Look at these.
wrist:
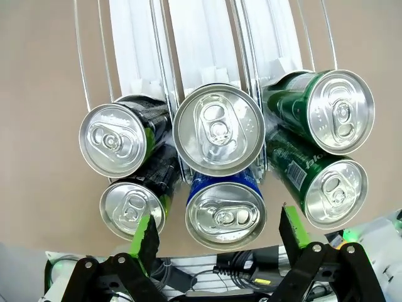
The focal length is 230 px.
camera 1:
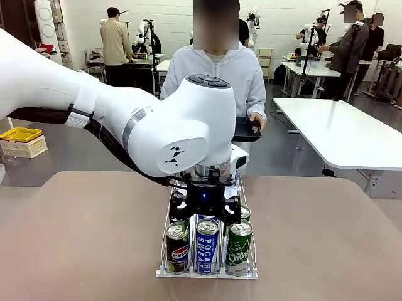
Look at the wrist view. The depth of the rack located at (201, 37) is 0.23 m.
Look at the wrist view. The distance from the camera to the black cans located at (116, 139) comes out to 0.15 m.
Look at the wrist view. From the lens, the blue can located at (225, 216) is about 0.14 m away.
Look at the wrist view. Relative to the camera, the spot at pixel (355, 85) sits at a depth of 0.11 m.
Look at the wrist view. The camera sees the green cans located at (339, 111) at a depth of 0.11 m.
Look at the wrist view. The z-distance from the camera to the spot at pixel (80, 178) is 0.30 m.
